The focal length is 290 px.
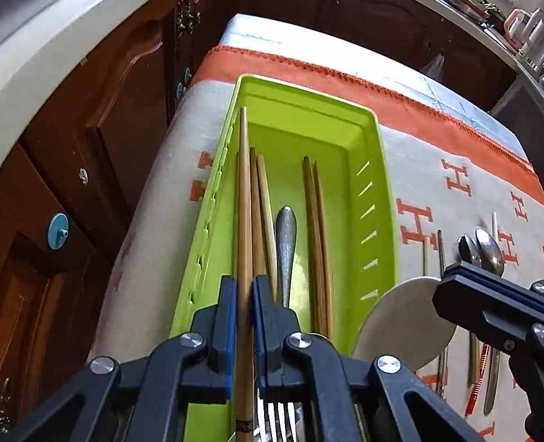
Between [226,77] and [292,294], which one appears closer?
[292,294]

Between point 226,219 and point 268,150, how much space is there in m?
0.07

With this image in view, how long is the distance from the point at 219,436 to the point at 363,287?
5.06 inches

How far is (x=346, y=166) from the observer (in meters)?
0.24

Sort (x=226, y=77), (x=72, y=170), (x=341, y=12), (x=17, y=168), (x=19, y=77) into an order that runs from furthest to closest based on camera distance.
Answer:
(x=341, y=12) → (x=226, y=77) → (x=72, y=170) → (x=17, y=168) → (x=19, y=77)

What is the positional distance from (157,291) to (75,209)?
16.9cm

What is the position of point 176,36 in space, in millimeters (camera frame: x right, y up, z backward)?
(-161, 329, -410)

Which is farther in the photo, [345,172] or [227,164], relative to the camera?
[345,172]

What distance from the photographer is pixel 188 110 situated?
0.772 feet

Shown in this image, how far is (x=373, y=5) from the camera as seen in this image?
2.138 feet

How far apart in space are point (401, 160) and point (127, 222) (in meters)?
0.40

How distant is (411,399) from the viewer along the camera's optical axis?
57 millimetres

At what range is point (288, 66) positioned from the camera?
0.30m

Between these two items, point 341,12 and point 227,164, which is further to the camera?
point 341,12

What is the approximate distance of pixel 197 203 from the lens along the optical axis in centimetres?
19.3

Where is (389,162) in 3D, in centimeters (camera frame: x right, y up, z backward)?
(11.8, 5.7, -26.4)

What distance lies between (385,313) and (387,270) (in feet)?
0.15

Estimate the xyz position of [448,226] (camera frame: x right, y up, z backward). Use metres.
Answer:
(0.180, -0.006, -0.250)

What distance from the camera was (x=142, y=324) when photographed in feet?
0.49

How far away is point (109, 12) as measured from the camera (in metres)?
0.16

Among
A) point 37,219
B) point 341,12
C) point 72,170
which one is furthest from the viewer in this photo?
point 341,12

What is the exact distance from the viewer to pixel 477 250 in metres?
0.25

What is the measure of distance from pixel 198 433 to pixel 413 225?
0.755ft
